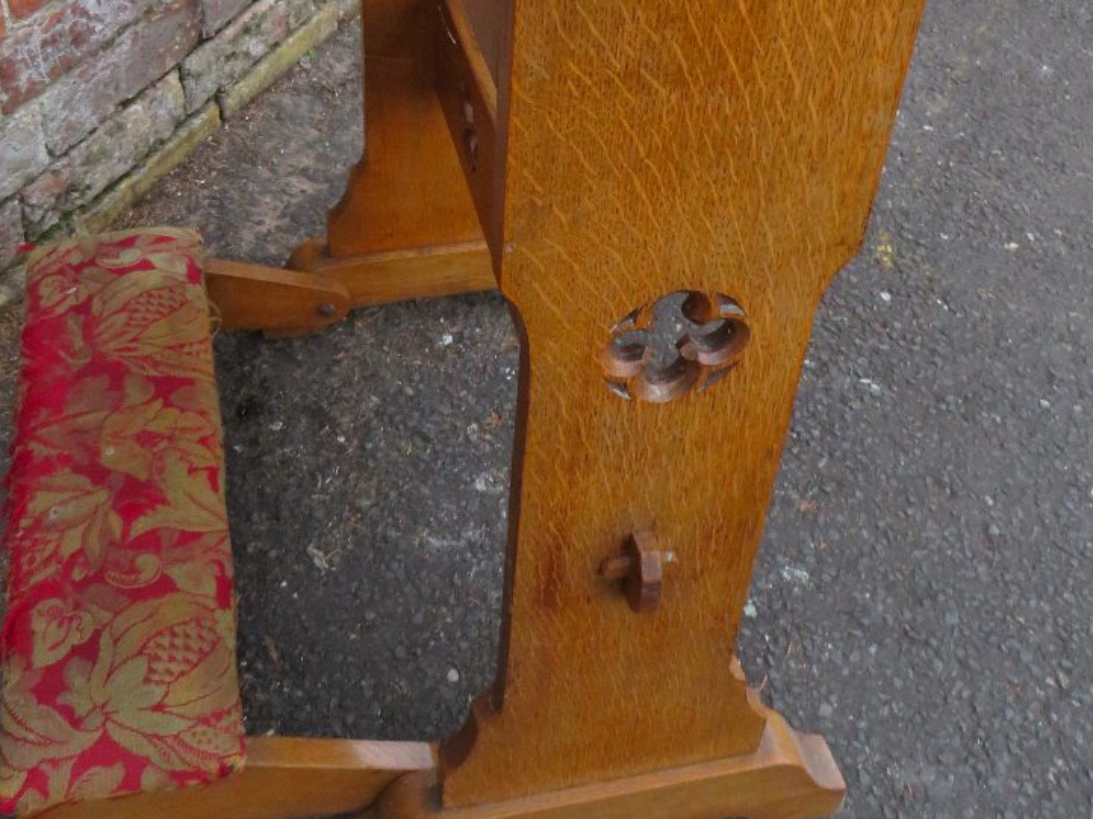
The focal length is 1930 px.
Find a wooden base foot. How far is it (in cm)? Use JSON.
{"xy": [576, 816], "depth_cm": 129.1}
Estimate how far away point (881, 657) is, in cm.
145.0
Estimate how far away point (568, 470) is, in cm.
112.7
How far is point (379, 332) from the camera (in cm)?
169.9
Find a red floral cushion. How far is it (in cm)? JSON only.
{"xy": [115, 535], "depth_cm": 132.4}
